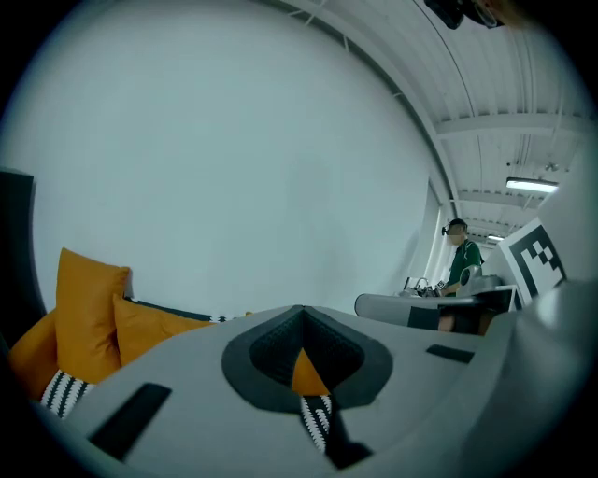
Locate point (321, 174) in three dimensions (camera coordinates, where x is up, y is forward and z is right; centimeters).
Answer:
(31.1, 65.5, 10.3)

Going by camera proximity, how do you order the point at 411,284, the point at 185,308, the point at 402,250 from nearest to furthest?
the point at 185,308 → the point at 402,250 → the point at 411,284

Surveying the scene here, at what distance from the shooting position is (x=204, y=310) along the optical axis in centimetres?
50.8

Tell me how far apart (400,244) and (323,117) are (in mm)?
1192

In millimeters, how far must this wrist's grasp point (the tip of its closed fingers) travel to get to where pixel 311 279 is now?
656

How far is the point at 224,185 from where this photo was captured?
479mm

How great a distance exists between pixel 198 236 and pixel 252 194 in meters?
0.27

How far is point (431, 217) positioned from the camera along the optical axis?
1770 millimetres

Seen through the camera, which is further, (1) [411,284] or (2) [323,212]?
(1) [411,284]

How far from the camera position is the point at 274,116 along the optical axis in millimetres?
499

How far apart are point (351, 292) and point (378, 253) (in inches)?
14.30

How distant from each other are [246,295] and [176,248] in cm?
35.3

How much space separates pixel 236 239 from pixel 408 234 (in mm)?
1492

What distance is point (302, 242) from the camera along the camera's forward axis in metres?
0.67

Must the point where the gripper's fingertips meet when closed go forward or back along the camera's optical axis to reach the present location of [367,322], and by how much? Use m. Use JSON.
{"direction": "back", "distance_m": 0.034}

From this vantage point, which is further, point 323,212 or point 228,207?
point 323,212

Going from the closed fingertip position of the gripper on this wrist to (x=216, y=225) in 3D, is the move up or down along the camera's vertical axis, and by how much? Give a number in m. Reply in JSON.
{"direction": "up", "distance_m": 0.098}

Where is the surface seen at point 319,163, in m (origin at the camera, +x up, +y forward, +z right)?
(0.359, 0.639, 0.088)

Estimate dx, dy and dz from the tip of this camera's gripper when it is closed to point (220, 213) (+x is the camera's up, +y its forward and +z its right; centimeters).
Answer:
(14.5, 38.2, -31.3)

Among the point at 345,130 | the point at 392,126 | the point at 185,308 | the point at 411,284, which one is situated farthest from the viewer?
the point at 411,284

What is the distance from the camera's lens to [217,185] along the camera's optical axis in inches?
18.32

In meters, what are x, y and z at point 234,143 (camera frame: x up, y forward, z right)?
(0.366, 0.458, -0.260)

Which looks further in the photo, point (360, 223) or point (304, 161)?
point (360, 223)

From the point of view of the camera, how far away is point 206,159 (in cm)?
42.7

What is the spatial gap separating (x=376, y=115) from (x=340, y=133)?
1.522 feet

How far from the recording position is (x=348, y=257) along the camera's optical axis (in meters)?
0.84

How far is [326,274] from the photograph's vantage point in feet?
2.56
